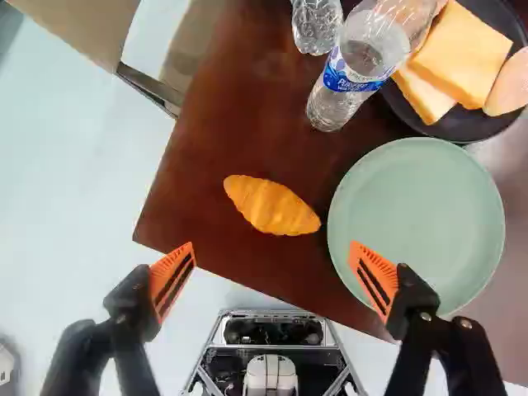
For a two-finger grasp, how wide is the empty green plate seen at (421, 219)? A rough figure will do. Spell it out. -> Ten inches
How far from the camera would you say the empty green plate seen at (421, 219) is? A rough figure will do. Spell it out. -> Eleven inches
